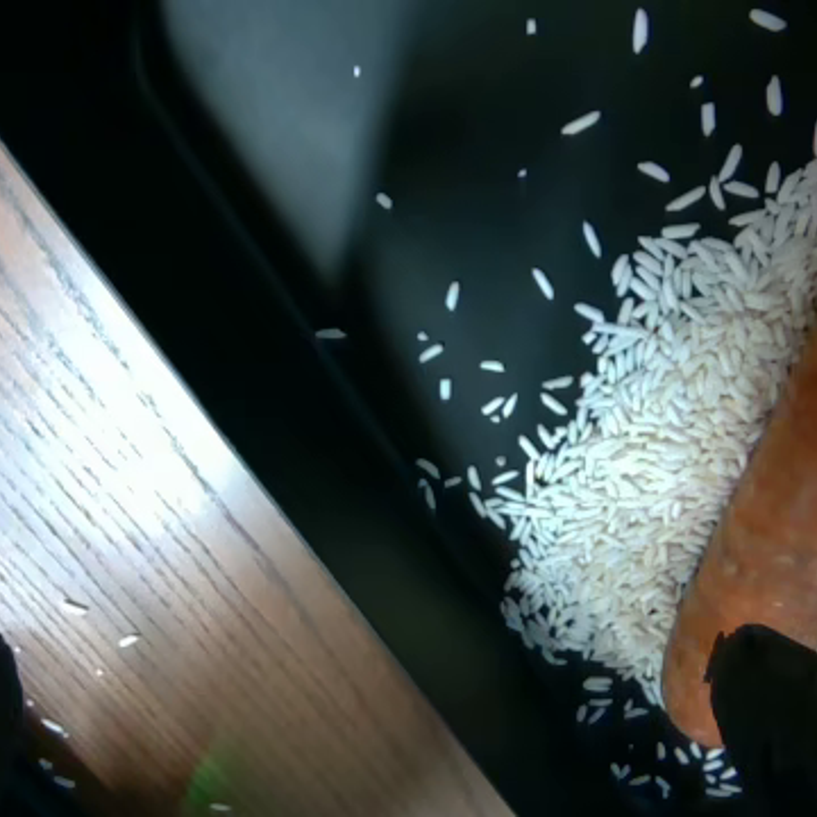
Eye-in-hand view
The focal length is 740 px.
**Question:** The black tray at (x=200, y=135) is the destination. Which way should the carrot at (x=790, y=529) be pushed: left or right?
**Answer:** left

**Question:** In the direction the gripper is pointing, would moving 0.1 metres leave the fingertips short of the carrot at (x=790, y=529)? Reply YES or NO.
**Answer:** NO

**Question:** For the gripper to back away from the black tray at (x=200, y=135), is the correct image-space direction up or down?
**Answer:** down

**Question:** What vertical direction in the picture is the carrot at (x=790, y=529) from the black tray at (x=200, y=135), up or down?
**Answer:** down

